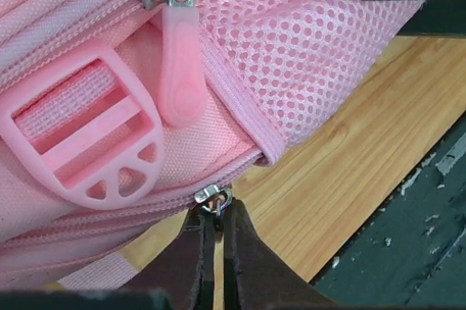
[INFO] estimated width of the pink plastic buckle @ x=105, y=184: 3.4 cm
[INFO] camera range to the pink plastic buckle @ x=105, y=184: 11.5 cm
